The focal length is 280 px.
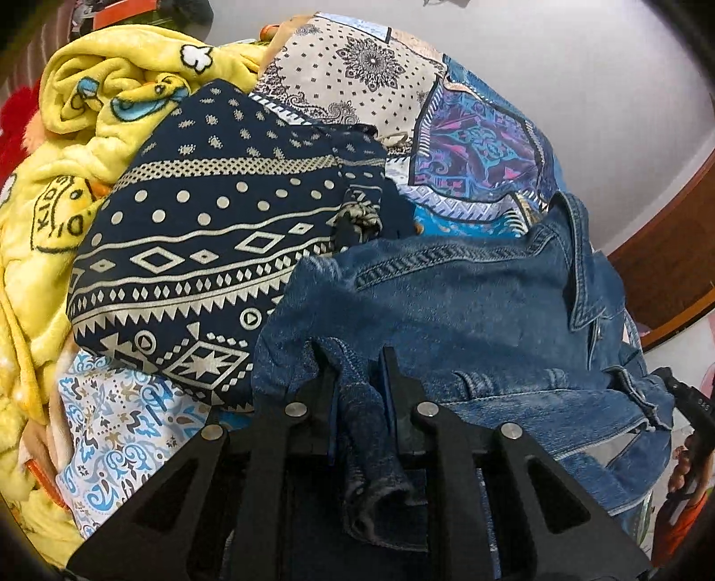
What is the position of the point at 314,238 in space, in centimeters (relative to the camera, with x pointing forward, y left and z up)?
(16.1, 2.6, 3.0)

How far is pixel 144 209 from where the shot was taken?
0.109 metres

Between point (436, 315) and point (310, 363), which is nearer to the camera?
point (310, 363)

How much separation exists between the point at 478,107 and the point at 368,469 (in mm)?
507

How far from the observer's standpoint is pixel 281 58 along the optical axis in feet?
0.754

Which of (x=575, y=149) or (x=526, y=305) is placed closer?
(x=526, y=305)

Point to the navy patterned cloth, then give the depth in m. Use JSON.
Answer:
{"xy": [214, 250], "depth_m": 0.130}

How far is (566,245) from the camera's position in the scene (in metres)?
0.164

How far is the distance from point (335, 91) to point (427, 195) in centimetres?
17.8

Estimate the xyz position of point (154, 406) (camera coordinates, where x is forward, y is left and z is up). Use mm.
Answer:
(112, 113, -66)

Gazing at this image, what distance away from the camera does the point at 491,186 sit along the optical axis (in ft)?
0.955

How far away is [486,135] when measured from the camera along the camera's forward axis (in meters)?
0.335

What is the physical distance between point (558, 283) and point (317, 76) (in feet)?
1.096

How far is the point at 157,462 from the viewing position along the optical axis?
98mm

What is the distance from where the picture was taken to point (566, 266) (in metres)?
0.165

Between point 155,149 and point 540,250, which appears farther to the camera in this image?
point 540,250

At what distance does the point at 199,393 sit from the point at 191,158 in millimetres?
135

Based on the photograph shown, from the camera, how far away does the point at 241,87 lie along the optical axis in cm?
22.3
